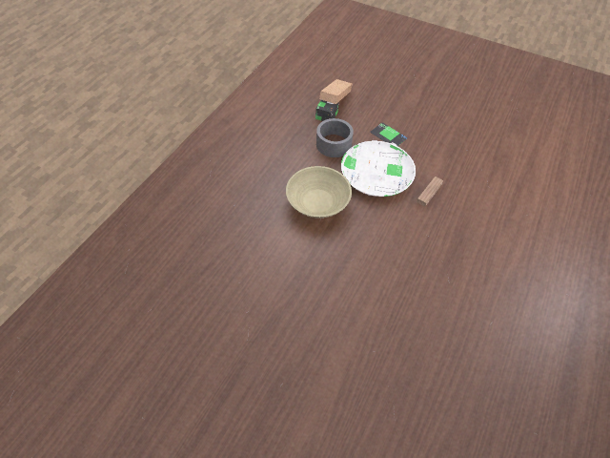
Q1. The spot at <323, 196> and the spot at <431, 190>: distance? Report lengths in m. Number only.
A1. 0.257

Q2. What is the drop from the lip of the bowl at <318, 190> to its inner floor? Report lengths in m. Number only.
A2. 0.038

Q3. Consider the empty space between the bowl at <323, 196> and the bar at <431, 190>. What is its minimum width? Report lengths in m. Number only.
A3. 0.160

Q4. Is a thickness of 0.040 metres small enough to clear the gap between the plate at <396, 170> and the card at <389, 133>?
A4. no

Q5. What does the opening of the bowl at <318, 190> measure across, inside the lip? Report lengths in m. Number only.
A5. 0.142

